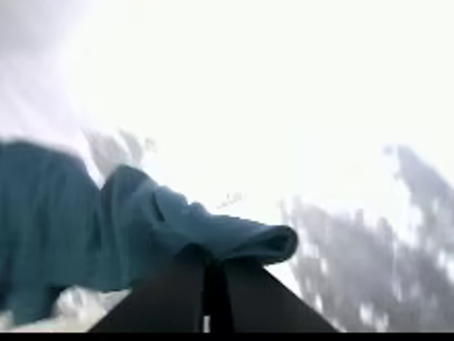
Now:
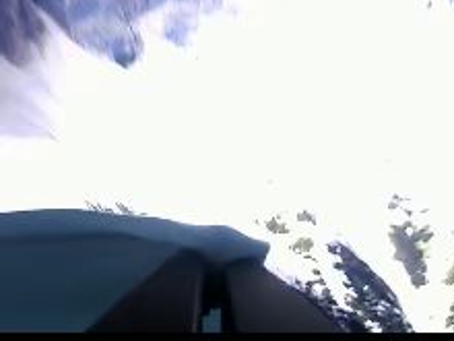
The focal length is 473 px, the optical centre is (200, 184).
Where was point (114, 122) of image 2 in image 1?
out of view
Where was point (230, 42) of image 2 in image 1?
out of view
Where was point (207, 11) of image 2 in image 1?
out of view
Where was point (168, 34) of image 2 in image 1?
out of view
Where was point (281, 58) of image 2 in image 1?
out of view
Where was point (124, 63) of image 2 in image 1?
out of view
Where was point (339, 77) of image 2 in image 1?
out of view
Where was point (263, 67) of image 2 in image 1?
out of view
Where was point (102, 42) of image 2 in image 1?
out of view
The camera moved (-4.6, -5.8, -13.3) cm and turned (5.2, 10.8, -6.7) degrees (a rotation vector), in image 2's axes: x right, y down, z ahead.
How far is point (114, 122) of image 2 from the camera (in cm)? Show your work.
Match in image 1: out of view, so can't triangulate
Estimated depth ≈ 48.1 cm
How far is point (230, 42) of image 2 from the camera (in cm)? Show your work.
Match in image 1: out of view, so can't triangulate
Estimated depth ≈ 47.0 cm
